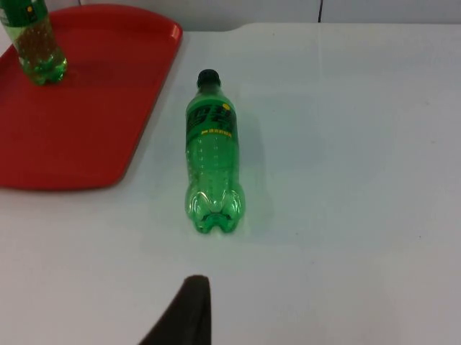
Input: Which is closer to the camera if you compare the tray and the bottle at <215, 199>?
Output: The bottle.
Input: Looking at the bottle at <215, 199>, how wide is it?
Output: Roughly 5.8 cm.
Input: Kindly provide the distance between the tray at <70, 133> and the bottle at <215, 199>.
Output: Roughly 24.1 cm.
